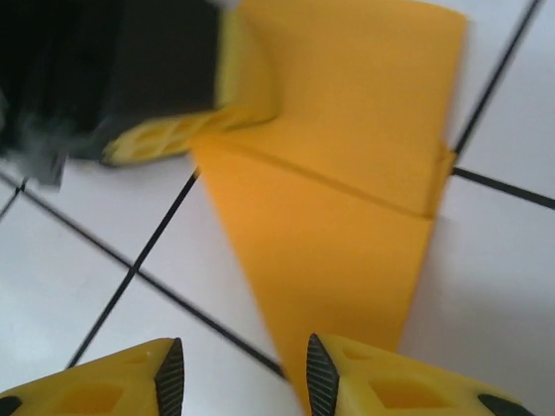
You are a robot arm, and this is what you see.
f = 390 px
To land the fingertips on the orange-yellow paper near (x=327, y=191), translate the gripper 0.03 meters right, 0.01 meters up and 0.08 meters forward.
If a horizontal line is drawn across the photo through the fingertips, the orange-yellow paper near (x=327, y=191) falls above it.
